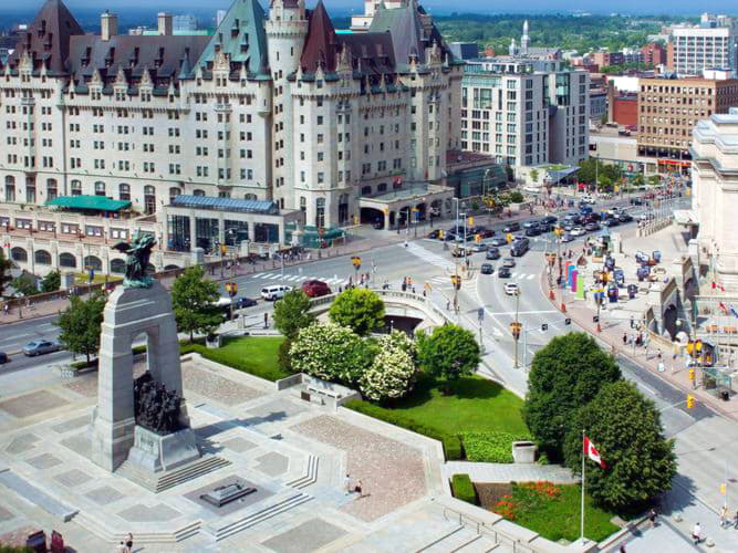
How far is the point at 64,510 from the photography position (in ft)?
259

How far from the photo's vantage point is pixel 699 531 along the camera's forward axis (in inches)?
3082

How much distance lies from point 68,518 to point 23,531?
2.71m

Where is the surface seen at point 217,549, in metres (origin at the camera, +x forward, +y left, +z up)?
(74.55, 8.76, -15.78)

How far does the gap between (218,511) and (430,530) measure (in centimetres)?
1307

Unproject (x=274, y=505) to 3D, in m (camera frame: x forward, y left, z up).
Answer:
(79.21, 5.78, -14.13)

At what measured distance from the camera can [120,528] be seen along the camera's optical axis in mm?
76173

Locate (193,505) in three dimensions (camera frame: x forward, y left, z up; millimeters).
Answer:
(79243, 10805, -14113)

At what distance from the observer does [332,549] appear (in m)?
74.0

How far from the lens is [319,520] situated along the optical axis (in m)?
78.2

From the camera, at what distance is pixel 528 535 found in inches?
2958

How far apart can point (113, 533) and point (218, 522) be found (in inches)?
242

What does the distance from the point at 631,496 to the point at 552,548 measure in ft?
25.4

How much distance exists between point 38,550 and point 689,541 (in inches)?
1523

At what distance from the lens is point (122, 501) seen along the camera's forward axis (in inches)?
3147

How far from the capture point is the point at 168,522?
7690 centimetres

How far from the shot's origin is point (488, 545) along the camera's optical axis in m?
74.9

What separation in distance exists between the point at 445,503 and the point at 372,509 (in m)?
4.52
